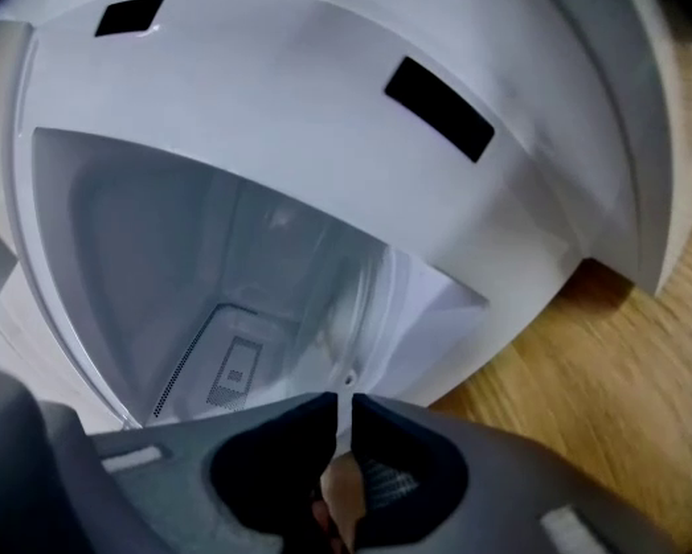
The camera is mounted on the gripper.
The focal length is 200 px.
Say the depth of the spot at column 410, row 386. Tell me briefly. That's 7.7 cm.
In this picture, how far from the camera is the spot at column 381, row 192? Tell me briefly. Roughly 3.8 cm from the viewpoint.
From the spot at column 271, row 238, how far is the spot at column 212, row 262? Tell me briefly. That's roughly 9.8 cm.
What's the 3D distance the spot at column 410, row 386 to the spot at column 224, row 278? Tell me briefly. Best guess: 32.6 cm.
